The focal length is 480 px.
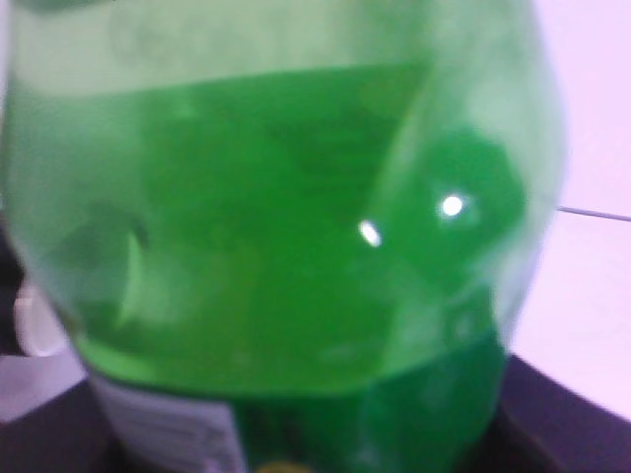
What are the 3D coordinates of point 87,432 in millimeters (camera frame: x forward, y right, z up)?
(64, -30, -28)

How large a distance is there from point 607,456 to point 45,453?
6.6 cm

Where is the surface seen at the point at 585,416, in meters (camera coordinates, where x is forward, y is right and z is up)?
(0.066, 0.036, -0.027)

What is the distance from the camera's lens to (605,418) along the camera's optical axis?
0.215ft

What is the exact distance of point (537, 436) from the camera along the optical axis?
2.39 inches

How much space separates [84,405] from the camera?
0.071 metres

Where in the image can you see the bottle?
(287,227)

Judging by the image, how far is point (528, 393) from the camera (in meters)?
0.073

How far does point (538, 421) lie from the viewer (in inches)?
2.55

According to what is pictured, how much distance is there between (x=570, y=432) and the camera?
62 millimetres

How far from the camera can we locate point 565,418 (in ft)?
0.215

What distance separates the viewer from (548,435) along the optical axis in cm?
6.1
